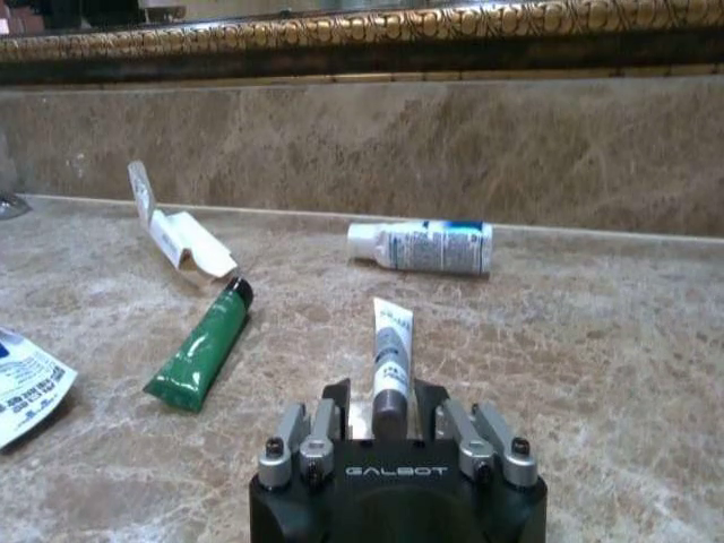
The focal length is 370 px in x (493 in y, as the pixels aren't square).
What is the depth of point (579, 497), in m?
0.180
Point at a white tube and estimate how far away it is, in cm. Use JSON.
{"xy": [393, 321], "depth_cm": 27.4}
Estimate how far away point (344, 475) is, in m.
0.127
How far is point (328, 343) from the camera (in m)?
0.284
